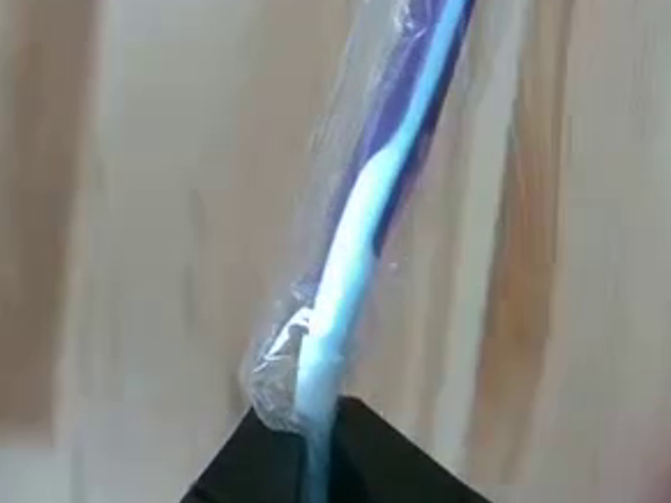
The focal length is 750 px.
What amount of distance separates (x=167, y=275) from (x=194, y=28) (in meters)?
0.05

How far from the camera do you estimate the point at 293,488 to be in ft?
0.24

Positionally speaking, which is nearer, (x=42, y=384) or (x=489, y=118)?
(x=42, y=384)

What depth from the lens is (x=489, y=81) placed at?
0.535 feet

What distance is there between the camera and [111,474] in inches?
5.61

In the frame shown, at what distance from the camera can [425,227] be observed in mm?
159

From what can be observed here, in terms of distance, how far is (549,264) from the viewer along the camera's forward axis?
16.7cm

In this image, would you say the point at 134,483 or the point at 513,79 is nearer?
the point at 134,483

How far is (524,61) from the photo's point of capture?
165 mm

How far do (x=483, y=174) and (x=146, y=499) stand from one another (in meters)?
0.10

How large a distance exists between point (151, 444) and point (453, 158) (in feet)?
0.28

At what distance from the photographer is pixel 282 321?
15.2 cm

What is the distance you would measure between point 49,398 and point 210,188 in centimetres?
5.2

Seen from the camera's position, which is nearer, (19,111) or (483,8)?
(19,111)

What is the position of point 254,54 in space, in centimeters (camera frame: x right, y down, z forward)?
(-1.6, -3.8, 15.0)

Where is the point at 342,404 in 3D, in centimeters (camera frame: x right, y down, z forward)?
(0.1, 2.1, 10.3)

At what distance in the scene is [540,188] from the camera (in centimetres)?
16.6
